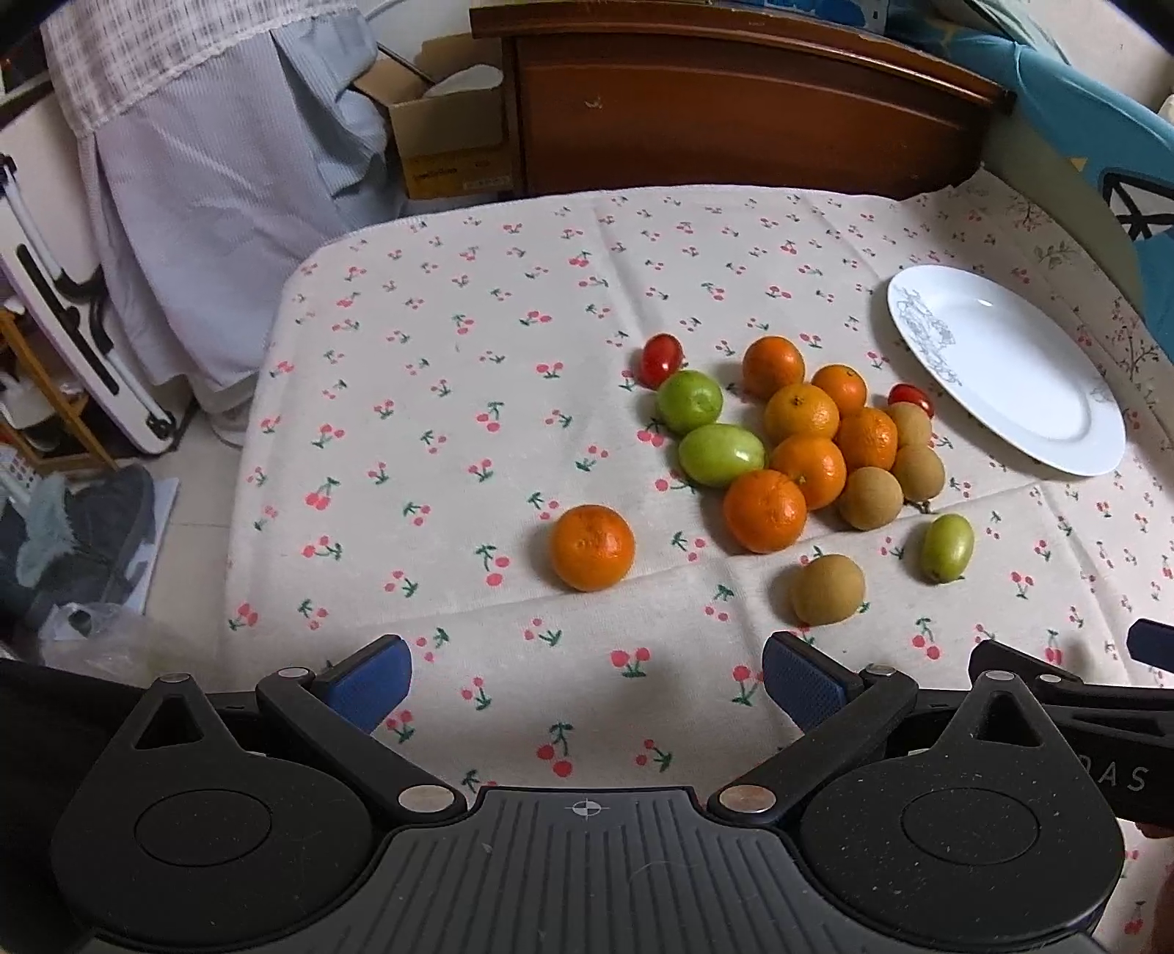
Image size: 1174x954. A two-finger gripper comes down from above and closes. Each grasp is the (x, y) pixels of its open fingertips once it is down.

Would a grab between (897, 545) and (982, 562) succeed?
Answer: Yes

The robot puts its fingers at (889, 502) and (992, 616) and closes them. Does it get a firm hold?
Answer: No

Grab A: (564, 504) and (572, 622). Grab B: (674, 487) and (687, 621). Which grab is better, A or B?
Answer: A

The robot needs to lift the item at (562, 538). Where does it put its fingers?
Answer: [[525, 558], [661, 558]]

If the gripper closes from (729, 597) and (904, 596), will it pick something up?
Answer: Yes

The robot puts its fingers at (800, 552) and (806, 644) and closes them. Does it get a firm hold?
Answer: No

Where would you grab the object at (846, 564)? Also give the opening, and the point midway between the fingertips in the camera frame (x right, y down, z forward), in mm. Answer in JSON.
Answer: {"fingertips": [[742, 597], [894, 597]], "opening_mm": 66, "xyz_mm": [89, 35, 195]}

